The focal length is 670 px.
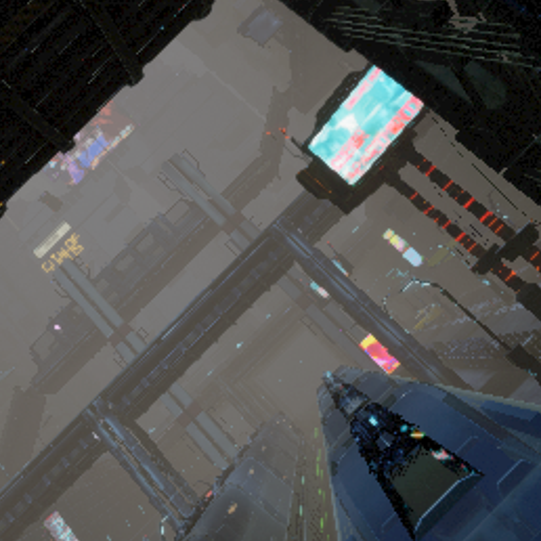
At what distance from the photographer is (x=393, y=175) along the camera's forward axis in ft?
55.9

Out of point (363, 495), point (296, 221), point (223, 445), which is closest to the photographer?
point (363, 495)

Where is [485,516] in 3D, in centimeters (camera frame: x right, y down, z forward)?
(275, 322, 1041)

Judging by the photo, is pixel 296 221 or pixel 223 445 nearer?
pixel 296 221

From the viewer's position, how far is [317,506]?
41.1 m

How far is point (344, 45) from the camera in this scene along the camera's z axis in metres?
8.51

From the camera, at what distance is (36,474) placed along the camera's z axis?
34884mm

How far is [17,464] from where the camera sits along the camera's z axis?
6178cm

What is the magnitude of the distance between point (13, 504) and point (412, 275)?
47169 mm

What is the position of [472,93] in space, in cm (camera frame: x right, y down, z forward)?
(211, -197, 759)

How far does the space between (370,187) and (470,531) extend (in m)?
8.90

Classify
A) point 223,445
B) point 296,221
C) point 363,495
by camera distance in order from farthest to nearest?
point 223,445 → point 296,221 → point 363,495

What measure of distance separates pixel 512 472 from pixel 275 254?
29.1m

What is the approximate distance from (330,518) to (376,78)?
35129mm

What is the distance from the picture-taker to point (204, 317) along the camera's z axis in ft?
118

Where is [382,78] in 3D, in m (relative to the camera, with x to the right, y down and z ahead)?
(2.19, -4.01, 13.97)

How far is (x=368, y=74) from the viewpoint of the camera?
46.1ft

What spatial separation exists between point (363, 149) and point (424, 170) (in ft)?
4.28

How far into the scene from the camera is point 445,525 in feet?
37.4

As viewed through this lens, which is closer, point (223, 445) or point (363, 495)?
point (363, 495)

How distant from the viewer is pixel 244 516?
90.1 ft

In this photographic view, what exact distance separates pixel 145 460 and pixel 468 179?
29.5 meters
